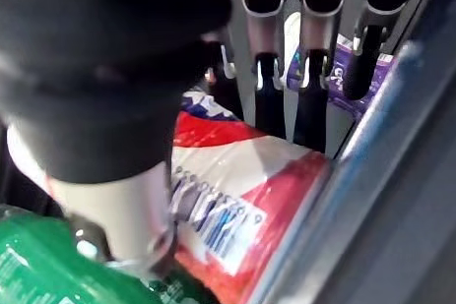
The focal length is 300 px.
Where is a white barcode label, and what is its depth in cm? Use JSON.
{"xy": [227, 222], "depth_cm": 9.4}
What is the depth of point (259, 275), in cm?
9.3
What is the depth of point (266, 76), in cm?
15.0
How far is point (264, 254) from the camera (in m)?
0.092
